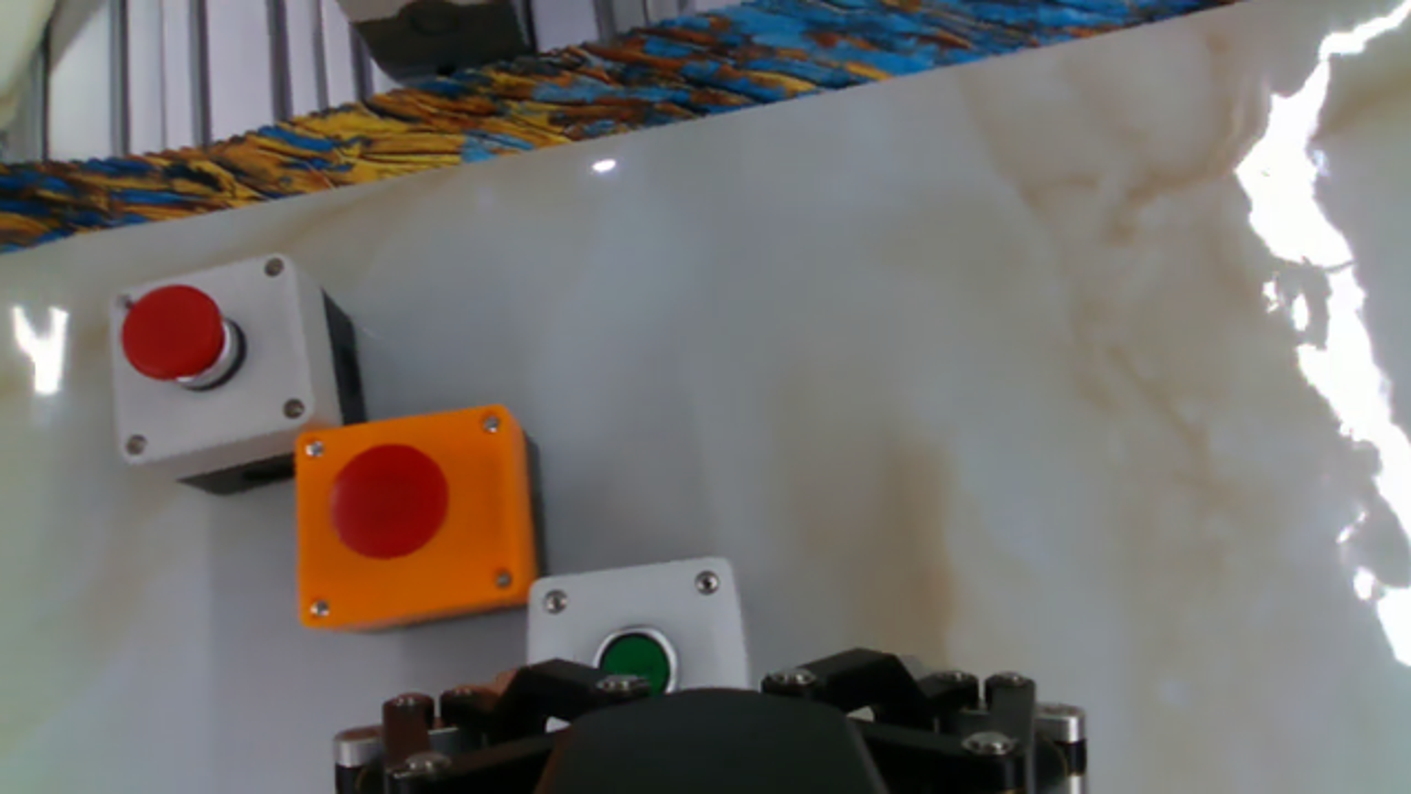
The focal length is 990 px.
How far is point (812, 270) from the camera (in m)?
0.455
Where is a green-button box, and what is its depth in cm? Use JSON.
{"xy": [636, 640], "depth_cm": 33.1}
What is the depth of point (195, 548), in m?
0.429
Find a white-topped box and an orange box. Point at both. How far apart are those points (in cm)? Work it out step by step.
White-topped box: pixel (210, 362), depth ≈ 35.6 cm
Orange box: pixel (415, 512), depth ≈ 34.4 cm
Difference in the image plane ≈ 9.2 cm
Depth difference = 35.6 - 34.4 = 1.2 cm
Distance = √(difference in the image plane² + depth difference²) = √(9.2² + 1.2²) = 9.3 cm
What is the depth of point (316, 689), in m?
0.413
